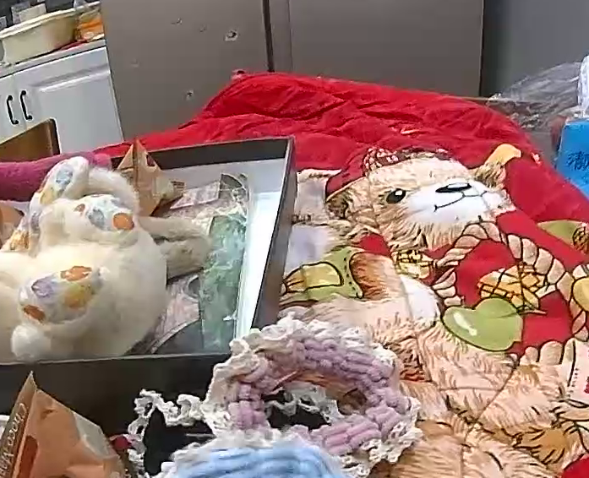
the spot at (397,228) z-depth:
0.292 m
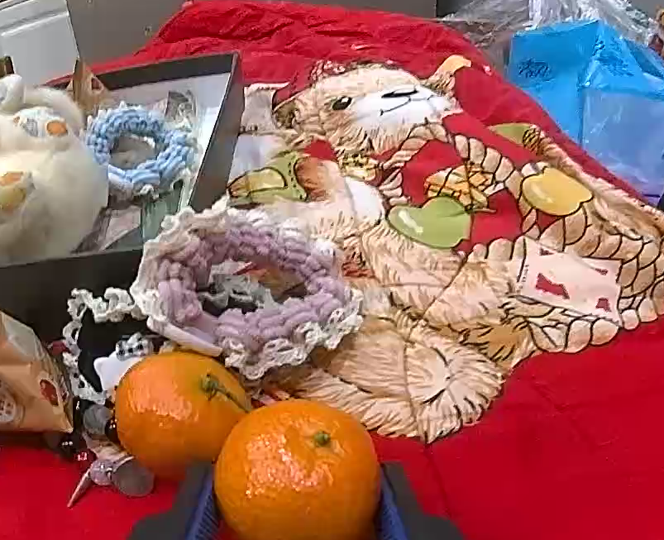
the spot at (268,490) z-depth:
0.096 m
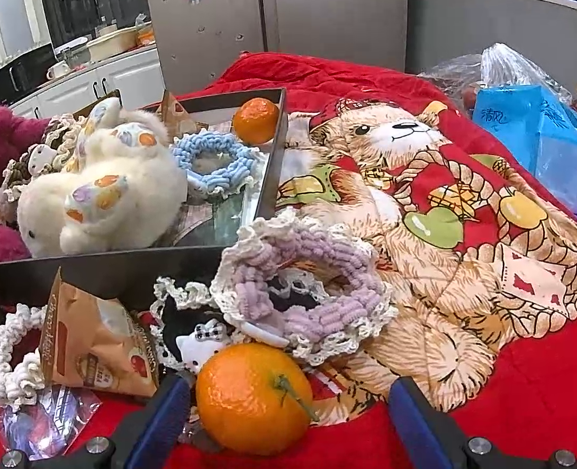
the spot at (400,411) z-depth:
0.091 m
